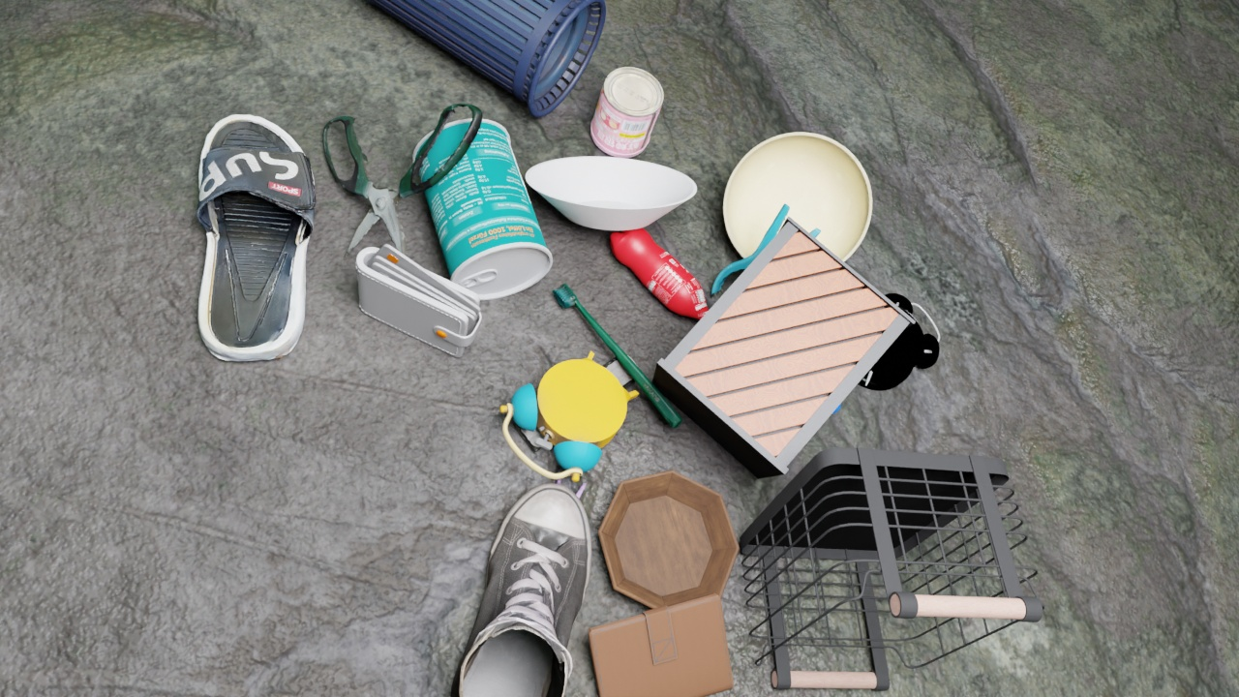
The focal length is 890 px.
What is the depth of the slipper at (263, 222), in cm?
82.9
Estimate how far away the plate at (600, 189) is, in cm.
91.1
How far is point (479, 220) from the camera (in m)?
0.815
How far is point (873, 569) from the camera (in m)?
0.665
